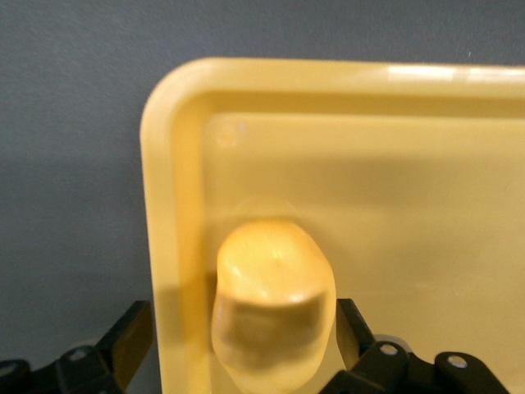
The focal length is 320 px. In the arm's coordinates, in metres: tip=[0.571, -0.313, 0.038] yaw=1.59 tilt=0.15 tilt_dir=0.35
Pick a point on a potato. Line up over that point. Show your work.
Potato: at (273, 312)
Going straight down, the gripper lands at: (245, 320)
Offset right in the picture ≈ 0.015 m
Offset up in the picture ≈ 0.006 m
Picture right, in the arm's axes = (cos(yaw), sin(yaw)) = (cos(1.59), sin(1.59)) = (-0.019, 1.000)
Picture up, in the arm's axes = (-sin(yaw), cos(yaw)) = (-1.000, -0.019)
Move = offset right × picture right + offset up × picture up = 0.015 × (-0.019, 1.000) + 0.006 × (-1.000, -0.019) = (-0.006, 0.015) m
Target = tip + move = (0.571, -0.313) + (-0.006, 0.015) = (0.565, -0.298) m
Distance to move = √((-0.006)² + 0.015²) = 0.016 m
Lined up before the move (within 0.02 m)? 0.016 < 0.02, so yes
